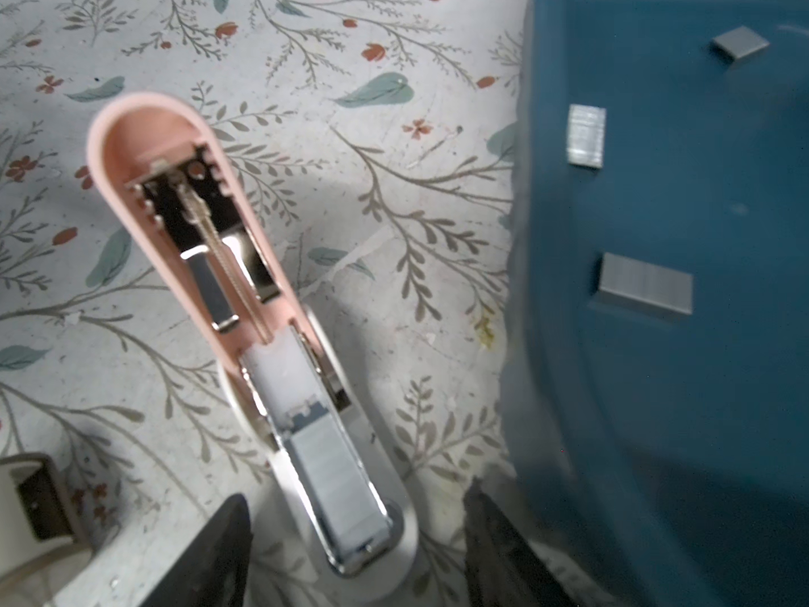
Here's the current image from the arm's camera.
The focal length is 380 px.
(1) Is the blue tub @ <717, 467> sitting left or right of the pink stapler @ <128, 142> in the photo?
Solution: right
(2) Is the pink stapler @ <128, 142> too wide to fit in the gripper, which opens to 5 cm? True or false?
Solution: false
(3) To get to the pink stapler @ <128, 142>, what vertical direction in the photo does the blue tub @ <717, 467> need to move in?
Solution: up
